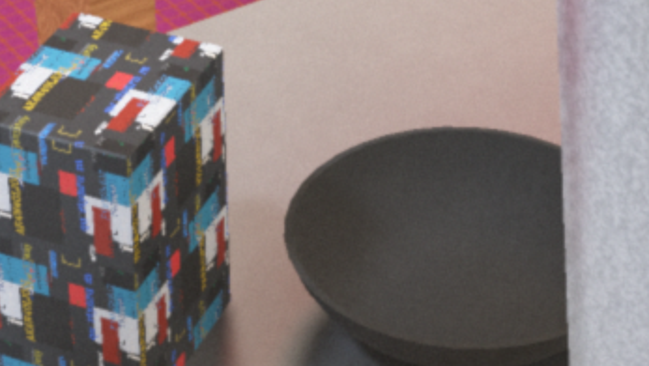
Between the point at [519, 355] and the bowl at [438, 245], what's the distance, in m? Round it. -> Roughly 0.11 m.
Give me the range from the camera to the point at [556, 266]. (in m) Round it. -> Close to 0.88 m.
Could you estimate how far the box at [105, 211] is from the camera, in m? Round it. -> That's 0.76 m.
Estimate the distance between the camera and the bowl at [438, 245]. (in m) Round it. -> Approximately 0.90 m.
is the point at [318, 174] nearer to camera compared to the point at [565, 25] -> No
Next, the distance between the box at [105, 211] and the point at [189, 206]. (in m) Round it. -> Roughly 0.05 m.
